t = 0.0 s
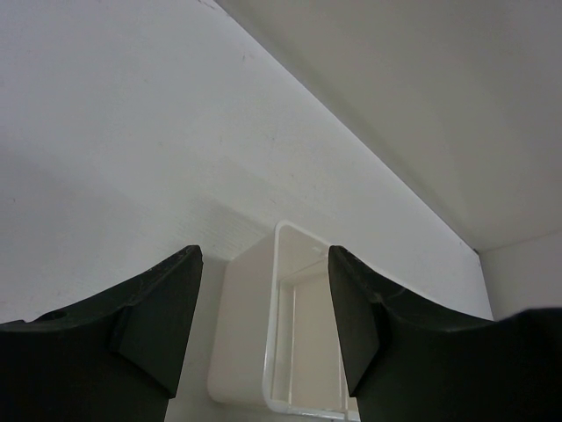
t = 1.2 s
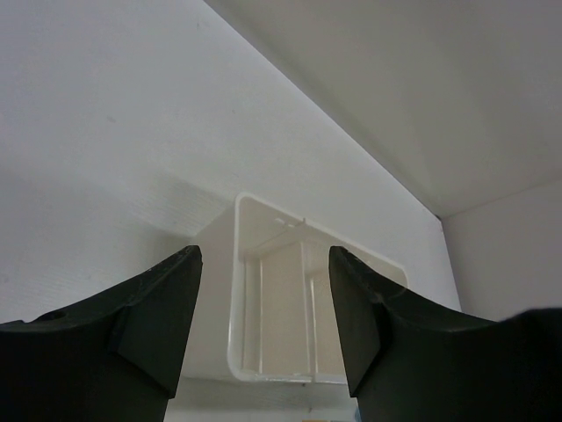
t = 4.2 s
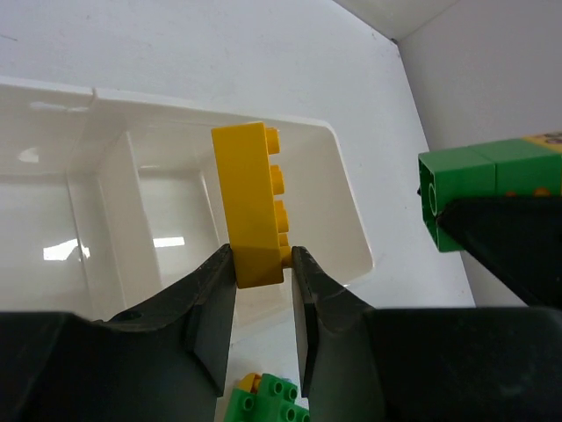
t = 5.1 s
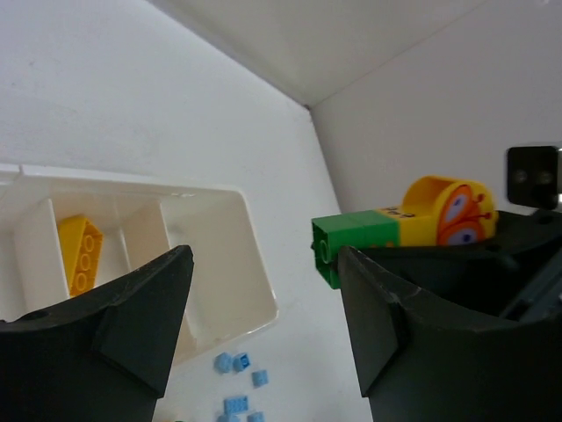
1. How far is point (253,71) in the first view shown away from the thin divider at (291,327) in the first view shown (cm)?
Roughly 36.1 centimetres
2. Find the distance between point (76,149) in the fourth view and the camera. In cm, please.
Roughly 32.6 centimetres
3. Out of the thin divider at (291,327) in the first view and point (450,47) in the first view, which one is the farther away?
Point (450,47) in the first view
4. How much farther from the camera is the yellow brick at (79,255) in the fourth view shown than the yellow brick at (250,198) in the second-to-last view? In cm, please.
13.4 centimetres
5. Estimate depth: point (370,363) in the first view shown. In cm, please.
Roughly 8.6 centimetres
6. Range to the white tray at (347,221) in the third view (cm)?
Roughly 30.2 centimetres
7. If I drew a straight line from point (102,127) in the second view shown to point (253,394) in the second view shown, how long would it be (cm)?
Roughly 28.7 centimetres
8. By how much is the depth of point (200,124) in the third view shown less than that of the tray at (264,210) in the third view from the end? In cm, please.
7.4 centimetres
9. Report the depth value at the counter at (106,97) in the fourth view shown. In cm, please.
Roughly 37.7 centimetres
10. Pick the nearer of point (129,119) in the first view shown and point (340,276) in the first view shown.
Point (340,276) in the first view shown
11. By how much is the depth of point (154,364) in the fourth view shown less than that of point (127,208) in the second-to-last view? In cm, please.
10.7 centimetres
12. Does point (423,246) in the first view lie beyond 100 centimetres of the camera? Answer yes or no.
No
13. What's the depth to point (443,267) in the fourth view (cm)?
Roughly 17.7 centimetres
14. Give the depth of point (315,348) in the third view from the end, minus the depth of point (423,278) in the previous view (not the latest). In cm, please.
-13.5 centimetres
